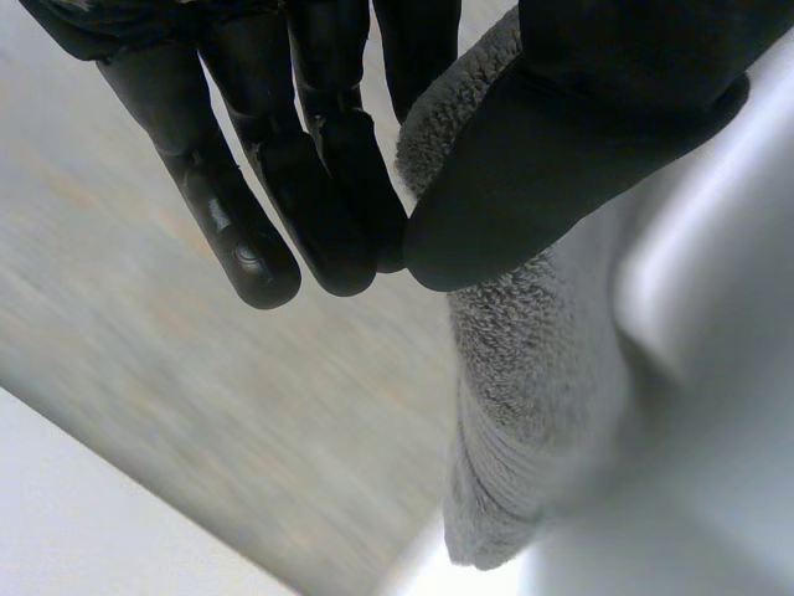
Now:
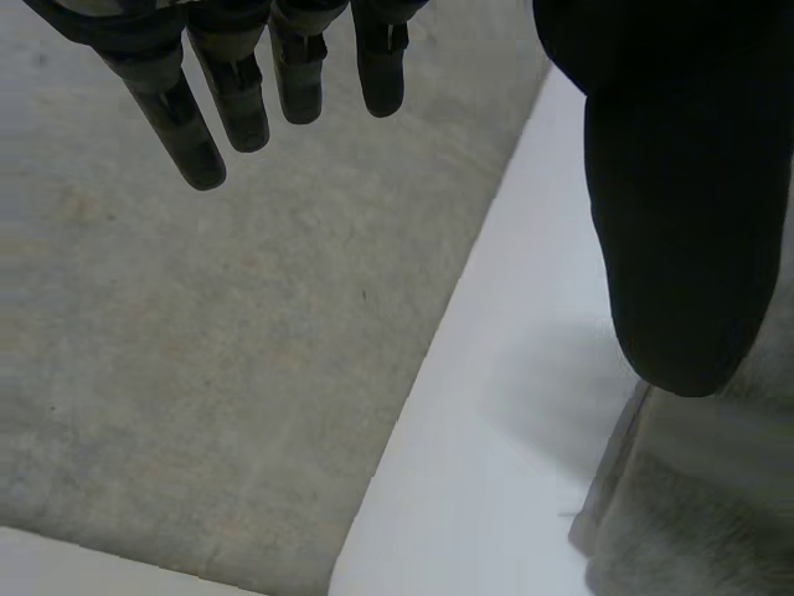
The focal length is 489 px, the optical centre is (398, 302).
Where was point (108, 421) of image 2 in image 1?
[227, 410]
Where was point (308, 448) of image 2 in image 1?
[386, 481]
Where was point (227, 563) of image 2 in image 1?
[290, 565]
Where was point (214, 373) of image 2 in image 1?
[323, 391]
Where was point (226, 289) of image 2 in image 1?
[352, 321]
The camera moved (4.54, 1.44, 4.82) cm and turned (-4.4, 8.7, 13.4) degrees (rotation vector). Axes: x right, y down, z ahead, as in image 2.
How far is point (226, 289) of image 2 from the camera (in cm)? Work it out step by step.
In image 1: (352, 321)
Lens distortion: small
Without the rotation = (352, 321) rotated by (4.4, -8.7, -13.4) degrees = (278, 303)
Disparity in x = 278 - 226 = 52 px
Pixels from centre = 278 - 398 = -120 px
Depth = (focal length · move right - pixels from centre · move ahead) / disparity = (489 · 4.54 - (-120) · 4.82) / 52 = (2220.06 - (-578.4)) / 52 = 2798.46 / 52 = 53.8 cm
